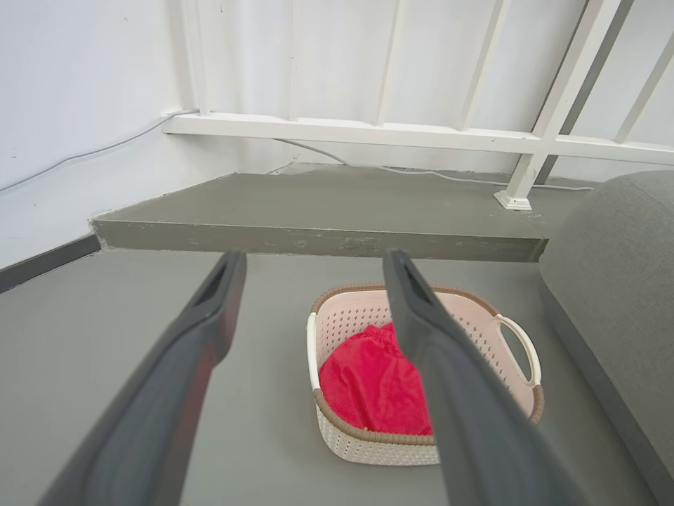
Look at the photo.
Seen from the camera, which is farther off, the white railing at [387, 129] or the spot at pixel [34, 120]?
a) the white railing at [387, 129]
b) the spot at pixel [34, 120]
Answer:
a
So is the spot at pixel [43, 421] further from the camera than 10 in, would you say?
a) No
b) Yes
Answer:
b
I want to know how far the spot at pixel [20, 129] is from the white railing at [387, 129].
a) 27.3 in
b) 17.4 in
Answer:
a
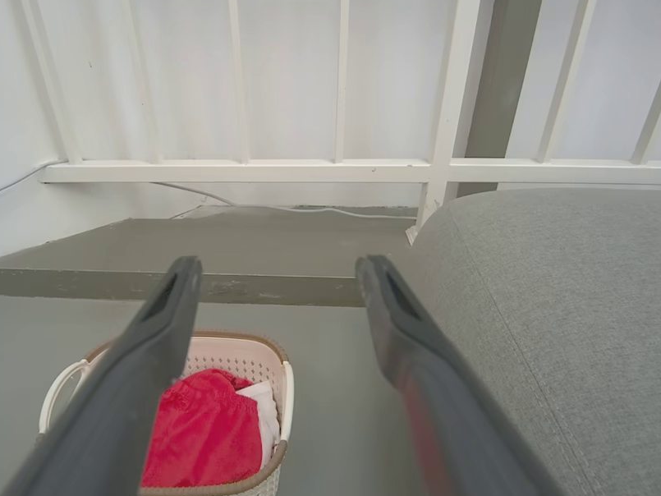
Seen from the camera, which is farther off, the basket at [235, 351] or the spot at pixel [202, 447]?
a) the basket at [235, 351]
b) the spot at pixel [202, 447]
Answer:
a
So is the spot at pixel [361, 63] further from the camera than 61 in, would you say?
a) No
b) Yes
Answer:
a
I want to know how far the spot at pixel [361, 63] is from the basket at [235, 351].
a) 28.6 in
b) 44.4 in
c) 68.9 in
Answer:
a
